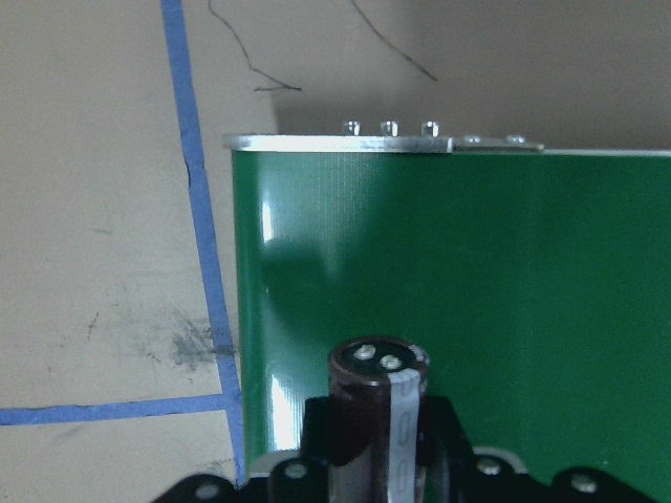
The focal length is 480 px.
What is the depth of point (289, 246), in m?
0.180
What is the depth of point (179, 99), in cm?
23.6
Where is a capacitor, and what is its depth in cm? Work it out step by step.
Position in the image: (375, 372)
Endpoints: (329, 419), (418, 419)
Span in the image = 418 - 329 = 89 px
Actual span ≈ 2.7 cm
Distance from the camera = focal length × actual span / span in the image = 480 × 2.7 / 89 = 14.6 cm
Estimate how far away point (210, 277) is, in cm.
25.8
